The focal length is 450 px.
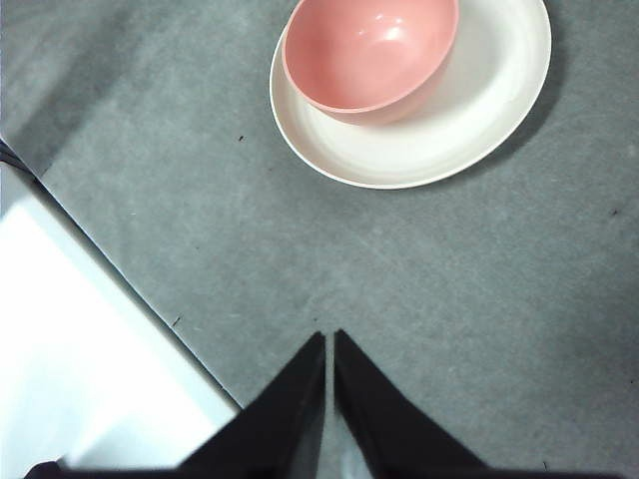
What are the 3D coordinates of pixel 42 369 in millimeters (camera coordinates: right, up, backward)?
(-238, -110, -377)

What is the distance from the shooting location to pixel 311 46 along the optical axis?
342 mm

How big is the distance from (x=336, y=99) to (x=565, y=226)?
0.184 meters

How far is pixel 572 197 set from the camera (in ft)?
0.941

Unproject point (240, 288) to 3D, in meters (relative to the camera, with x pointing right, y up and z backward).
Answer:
(-0.067, -0.039, -0.343)

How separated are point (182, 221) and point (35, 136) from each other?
0.215m

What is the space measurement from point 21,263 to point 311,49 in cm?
32.5

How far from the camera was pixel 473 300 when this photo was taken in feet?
0.946

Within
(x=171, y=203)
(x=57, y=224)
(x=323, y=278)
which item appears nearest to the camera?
(x=323, y=278)

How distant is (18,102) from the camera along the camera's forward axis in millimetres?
484

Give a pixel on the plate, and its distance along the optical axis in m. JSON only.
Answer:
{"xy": [469, 109], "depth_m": 0.322}

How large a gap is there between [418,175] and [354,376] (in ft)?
0.779

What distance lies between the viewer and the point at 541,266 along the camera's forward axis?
28.1 centimetres

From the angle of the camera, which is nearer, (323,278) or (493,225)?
(493,225)

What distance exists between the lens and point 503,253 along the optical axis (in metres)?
0.290

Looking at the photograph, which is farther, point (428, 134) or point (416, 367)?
point (428, 134)

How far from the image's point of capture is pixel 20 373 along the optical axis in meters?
0.384

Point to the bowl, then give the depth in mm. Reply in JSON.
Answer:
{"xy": [369, 55], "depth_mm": 358}

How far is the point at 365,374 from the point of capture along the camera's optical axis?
0.311 feet
